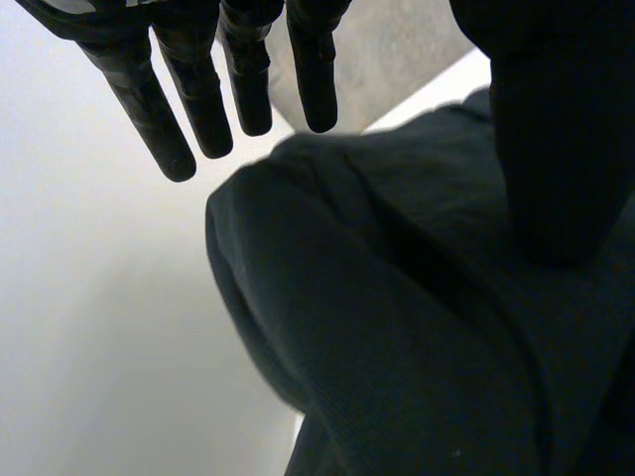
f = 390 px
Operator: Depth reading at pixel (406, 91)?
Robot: 550 millimetres, roughly.
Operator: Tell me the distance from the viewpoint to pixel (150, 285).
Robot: It's about 366 millimetres away.
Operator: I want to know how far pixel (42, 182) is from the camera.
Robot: About 318 millimetres from the camera.
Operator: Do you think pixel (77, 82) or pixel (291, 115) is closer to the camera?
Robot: Pixel (77, 82) is nearer.
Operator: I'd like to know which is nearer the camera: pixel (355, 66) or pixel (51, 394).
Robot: pixel (51, 394)
